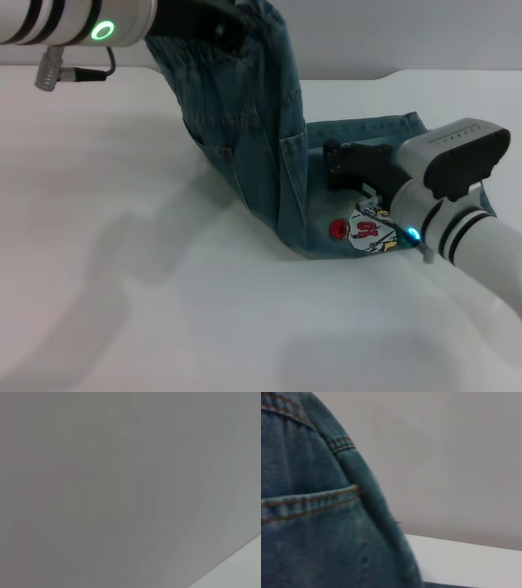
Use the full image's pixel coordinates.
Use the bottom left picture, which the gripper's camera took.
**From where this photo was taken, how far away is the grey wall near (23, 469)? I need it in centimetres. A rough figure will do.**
39 cm

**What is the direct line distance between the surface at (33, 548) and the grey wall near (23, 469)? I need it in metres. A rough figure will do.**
0.07 m

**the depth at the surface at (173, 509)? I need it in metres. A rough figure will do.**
0.54 m

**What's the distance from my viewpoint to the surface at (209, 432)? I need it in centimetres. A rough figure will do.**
53 cm

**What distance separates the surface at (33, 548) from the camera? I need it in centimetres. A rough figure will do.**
43 cm

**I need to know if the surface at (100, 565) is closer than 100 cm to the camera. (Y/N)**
Y

